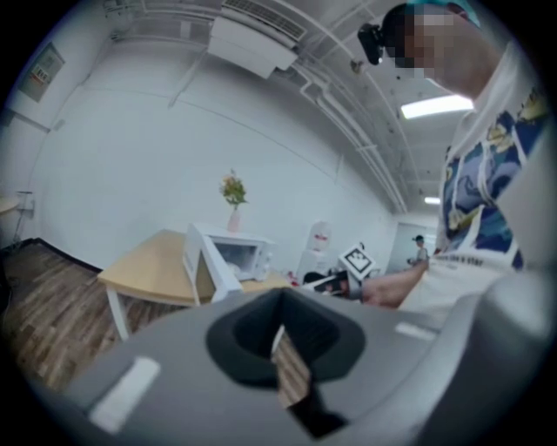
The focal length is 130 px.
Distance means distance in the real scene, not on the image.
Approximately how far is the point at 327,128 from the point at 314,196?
4.350 feet

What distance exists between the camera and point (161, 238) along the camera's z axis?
32.95 inches

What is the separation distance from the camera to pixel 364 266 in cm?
23.2

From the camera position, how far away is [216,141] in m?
1.205

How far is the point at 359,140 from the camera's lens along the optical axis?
70.77 inches

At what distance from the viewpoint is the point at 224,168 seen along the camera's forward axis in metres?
1.294

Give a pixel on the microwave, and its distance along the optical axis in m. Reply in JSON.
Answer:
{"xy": [237, 257], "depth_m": 0.779}

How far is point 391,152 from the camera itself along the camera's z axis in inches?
95.41

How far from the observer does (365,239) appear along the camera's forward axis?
297.5cm

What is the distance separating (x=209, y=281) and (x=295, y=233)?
160.7 centimetres

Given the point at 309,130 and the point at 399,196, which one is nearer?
the point at 309,130

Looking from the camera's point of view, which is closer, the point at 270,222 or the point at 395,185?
the point at 270,222

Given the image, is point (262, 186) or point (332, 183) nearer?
point (262, 186)

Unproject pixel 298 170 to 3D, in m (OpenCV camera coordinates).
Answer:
(0.264, -0.749, 1.757)

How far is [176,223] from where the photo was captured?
1113 millimetres

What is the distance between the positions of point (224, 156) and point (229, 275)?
1.419m

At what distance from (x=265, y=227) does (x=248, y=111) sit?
1.492 meters

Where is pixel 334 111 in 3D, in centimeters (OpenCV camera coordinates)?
(78.0, -160.1, 146.3)
